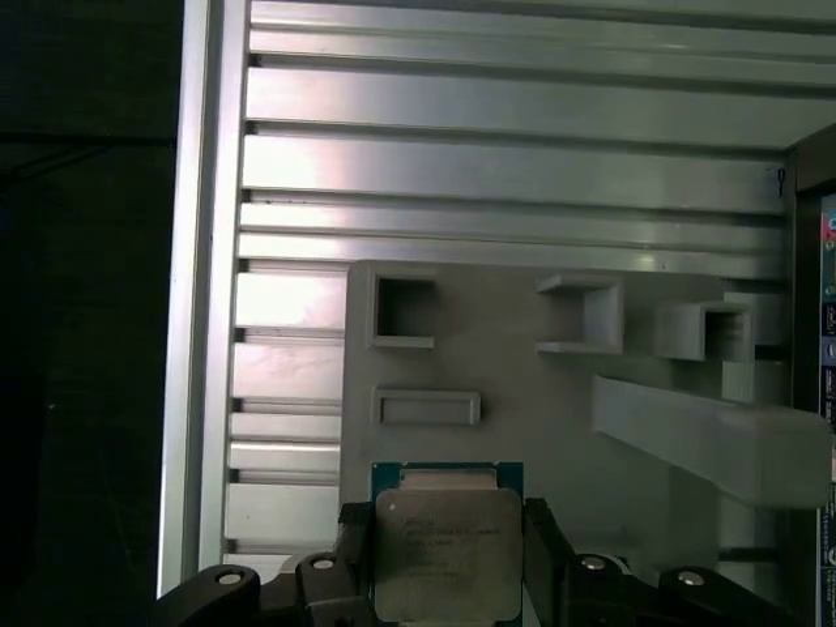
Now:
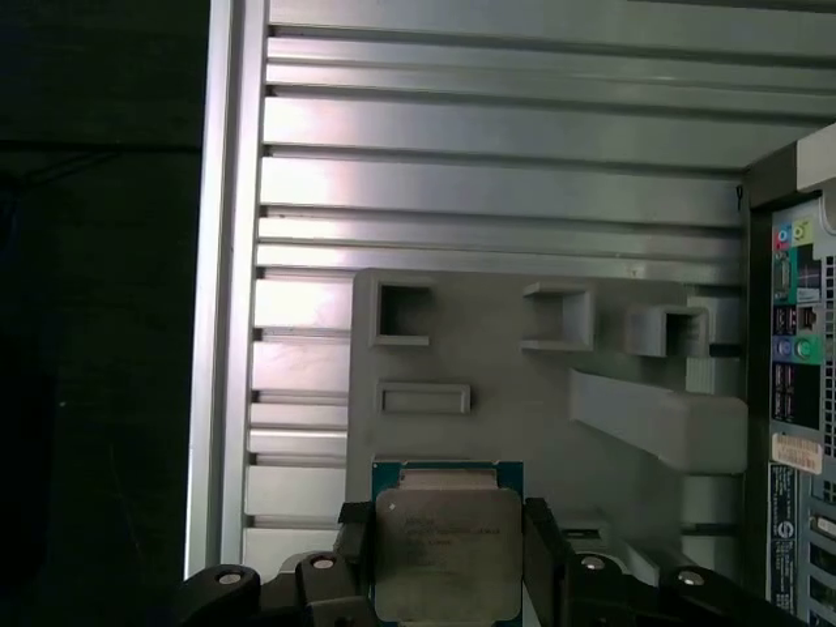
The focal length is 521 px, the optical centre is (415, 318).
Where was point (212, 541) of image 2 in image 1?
[188, 566]
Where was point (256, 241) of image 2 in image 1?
[238, 229]
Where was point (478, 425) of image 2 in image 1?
[489, 437]
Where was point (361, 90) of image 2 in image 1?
[354, 60]
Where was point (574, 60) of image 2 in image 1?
[594, 27]
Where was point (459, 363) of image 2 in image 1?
[466, 368]
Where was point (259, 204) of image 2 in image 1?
[241, 188]
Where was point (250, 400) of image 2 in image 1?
[231, 409]
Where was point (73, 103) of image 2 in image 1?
[62, 96]
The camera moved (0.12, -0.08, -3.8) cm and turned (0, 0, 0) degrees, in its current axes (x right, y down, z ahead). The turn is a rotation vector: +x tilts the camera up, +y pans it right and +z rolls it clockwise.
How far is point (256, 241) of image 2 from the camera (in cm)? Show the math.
Match in image 1: (238, 229)
Lens distortion: small
Without the rotation = (238, 229) rotated by (0, 0, 0) degrees = (238, 229)
Parallax in x = 238 - 256 = -18 px
Pixels from centre = 238 - 415 = -177 px
Depth = (focal length * move right - pixels from centre * move ahead) / parallax = (521 * 0.12 - (-177) * (-3.8)) / (-18) = (62.52 - 672.6) / (-18) = -610.08 / (-18) = 33.9 cm
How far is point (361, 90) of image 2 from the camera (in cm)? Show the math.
Match in image 1: (354, 60)
Lens distortion: small
Without the rotation = (354, 60) rotated by (0, 0, 0) degrees = (354, 60)
Parallax in y = 60 - 90 = -30 px
Pixels from centre = 60 - 318 = -258 px
Depth = (focal length * move down - pixels from centre * move ahead) / parallax = (521 * (-0.08) - (-258) * (-3.8)) / (-30) = (-41.68 - 980.4) / (-30) = -1022.08 / (-30) = 34.1 cm
